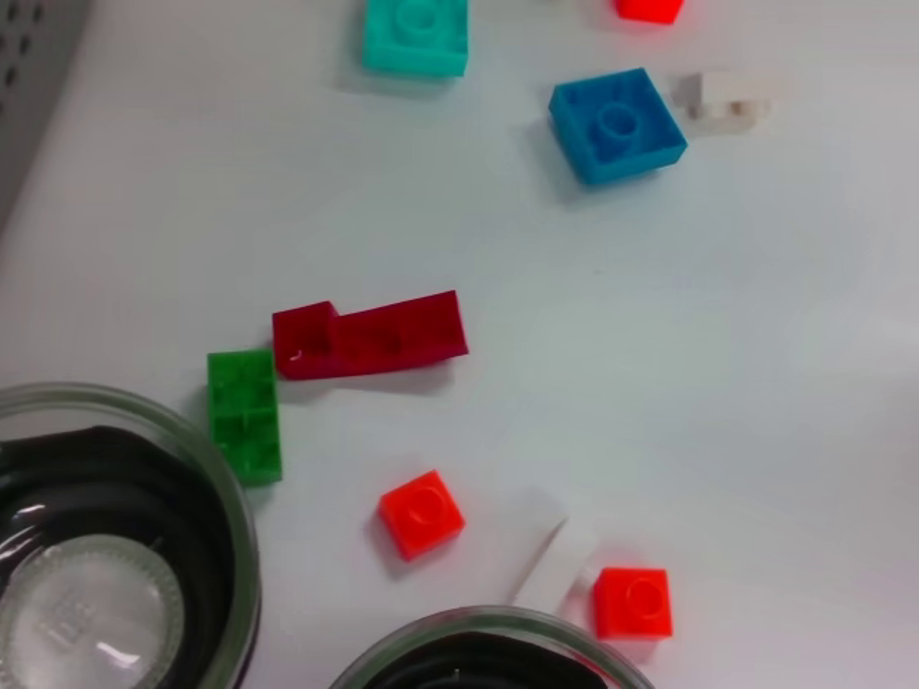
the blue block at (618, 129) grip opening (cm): 3.4
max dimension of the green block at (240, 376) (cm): 3.2
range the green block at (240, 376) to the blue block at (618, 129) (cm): 13.7
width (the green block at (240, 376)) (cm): 1.6
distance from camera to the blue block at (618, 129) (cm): 26.7
